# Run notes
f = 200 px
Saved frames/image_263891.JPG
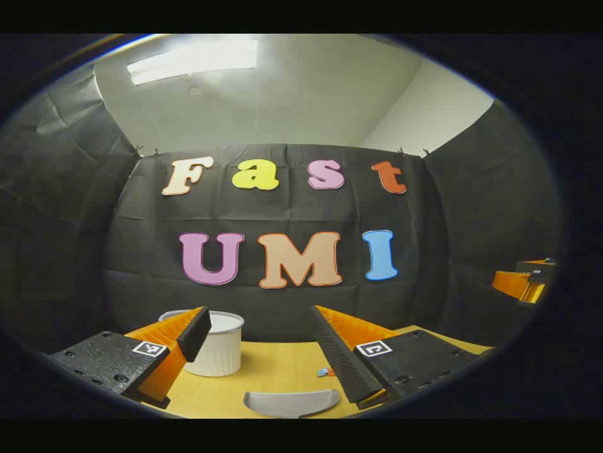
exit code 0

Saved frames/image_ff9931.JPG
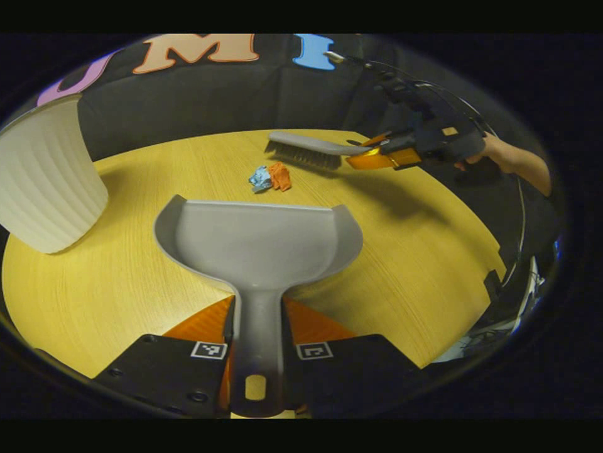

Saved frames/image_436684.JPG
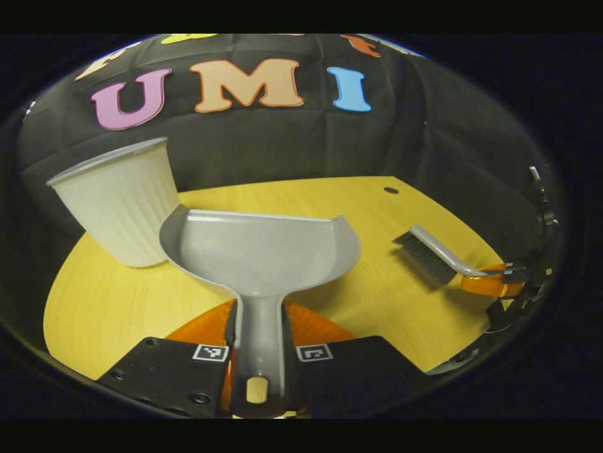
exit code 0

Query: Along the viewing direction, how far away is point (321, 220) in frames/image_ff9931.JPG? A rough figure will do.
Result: The depth is 21cm.
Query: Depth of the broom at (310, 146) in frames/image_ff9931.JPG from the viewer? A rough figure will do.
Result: It's 24cm away.
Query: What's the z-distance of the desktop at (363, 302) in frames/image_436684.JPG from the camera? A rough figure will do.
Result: 26cm, roughly.
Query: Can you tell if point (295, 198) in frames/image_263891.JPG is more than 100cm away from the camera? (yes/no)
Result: No.
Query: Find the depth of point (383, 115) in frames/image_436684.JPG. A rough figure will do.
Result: 63cm.
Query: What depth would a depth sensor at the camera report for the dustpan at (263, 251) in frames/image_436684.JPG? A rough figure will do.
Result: That's 21cm.
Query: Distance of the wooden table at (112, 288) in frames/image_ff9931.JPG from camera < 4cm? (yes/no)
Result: No.
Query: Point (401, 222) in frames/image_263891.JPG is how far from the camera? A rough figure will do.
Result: It's 77cm away.
